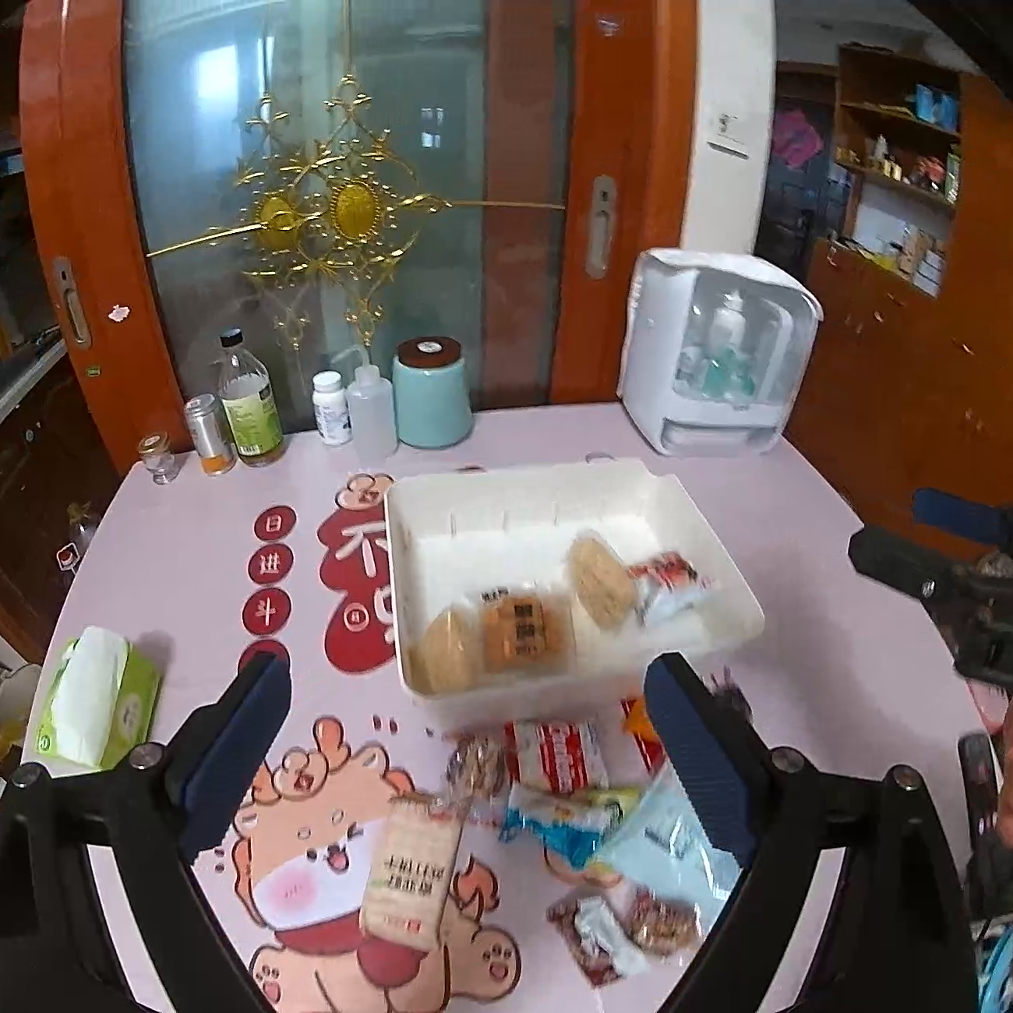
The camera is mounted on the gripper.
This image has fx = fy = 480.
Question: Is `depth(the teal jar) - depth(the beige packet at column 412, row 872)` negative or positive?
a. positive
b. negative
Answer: a

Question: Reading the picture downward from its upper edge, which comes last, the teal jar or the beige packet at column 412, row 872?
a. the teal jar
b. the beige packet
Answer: b

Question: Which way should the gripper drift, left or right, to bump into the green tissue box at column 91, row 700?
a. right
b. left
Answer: b

